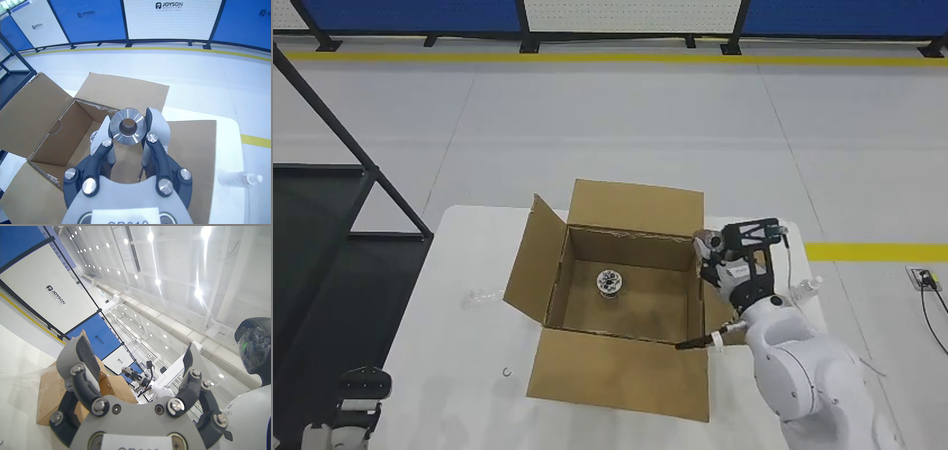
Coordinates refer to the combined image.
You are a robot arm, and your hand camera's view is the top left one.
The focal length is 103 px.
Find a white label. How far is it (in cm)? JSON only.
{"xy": [125, 215], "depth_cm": 5.1}
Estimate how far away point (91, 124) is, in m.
0.48
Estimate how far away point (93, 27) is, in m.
1.98
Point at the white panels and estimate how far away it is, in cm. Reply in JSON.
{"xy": [171, 19], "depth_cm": 159.9}
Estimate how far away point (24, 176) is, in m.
0.24
